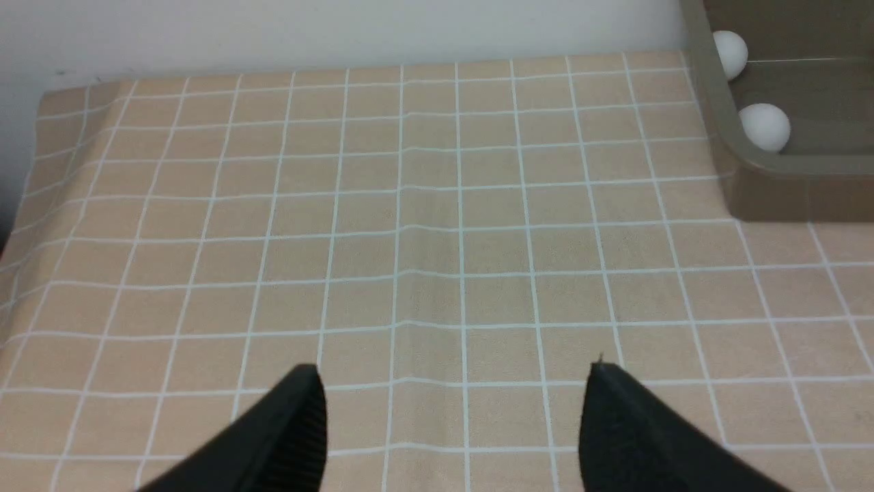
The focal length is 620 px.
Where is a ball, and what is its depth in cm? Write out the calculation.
Location: (763, 117)
Edge pixels: (748, 107), (785, 144)
Size in the image = √((785 − 748)² + (144 − 107)²) = 52 px
Real size ≈ 3.7 cm
Distance = focal length × real size ÷ size in the image = 620 × 3.7 ÷ 52 = 44.1 cm
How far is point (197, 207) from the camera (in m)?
0.47
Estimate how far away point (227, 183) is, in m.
0.48
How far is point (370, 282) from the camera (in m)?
0.42
